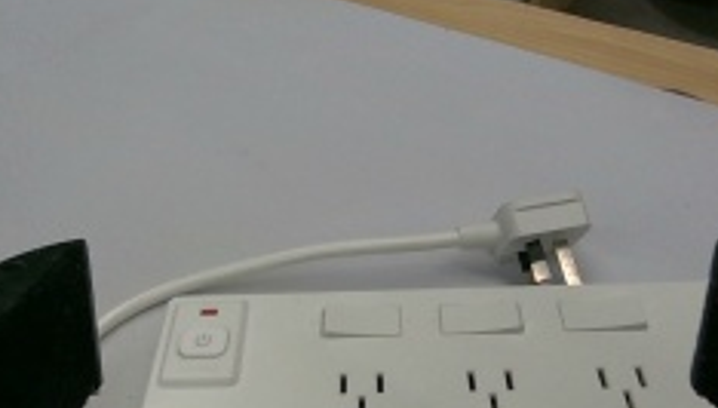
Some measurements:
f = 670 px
What's the depth of the spot at 99,240 in this frame? Measure in mm. Answer in a sentence.
Answer:
The camera is 323 millimetres from the spot at 99,240.
How far into the scene is the plug near 538,228, counting from the camera? Measure in mm. Tell me briefly.
Answer:
Approximately 272 millimetres.
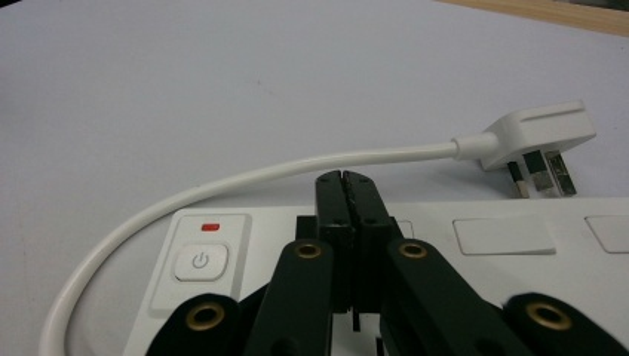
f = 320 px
What's the depth of the plug near 537,134 in this frame? Measure in mm. Answer in a sentence.
Answer:
The camera is 128 millimetres from the plug near 537,134.
How far into the scene is the spot at 528,94, counting from the camera? Measure in mm. Tell me briefly.
Answer:
Approximately 192 millimetres.
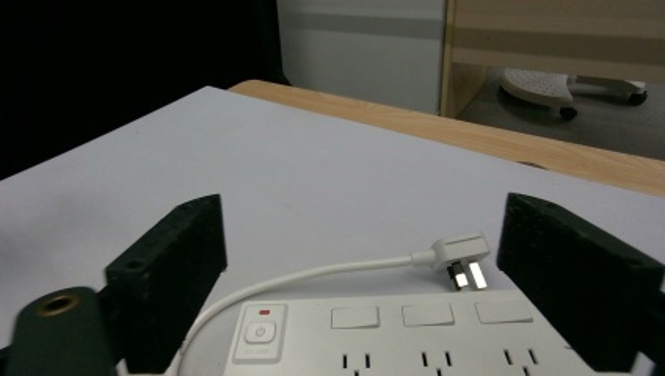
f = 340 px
What's the depth of the white plug near 458,256 in this frame? Measure in mm. Answer in a sentence.
Answer:
The camera is 230 millimetres from the white plug near 458,256.
How far into the scene is the power button near 261,332, counting from the camera? Measure in mm. Tell me briefly.
Answer:
Approximately 208 millimetres.
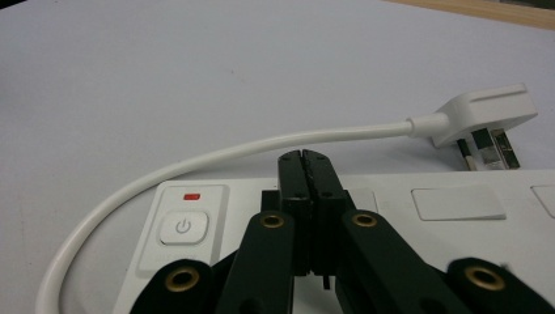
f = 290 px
What's the depth of the white plug near 484,117 in this frame? Measure in mm. Answer in a sentence.
Answer:
The camera is 125 millimetres from the white plug near 484,117.
How far into the scene is the power button near 183,228, counting from the camera? Measure in mm. Tell me briefly.
Answer:
Approximately 107 millimetres.
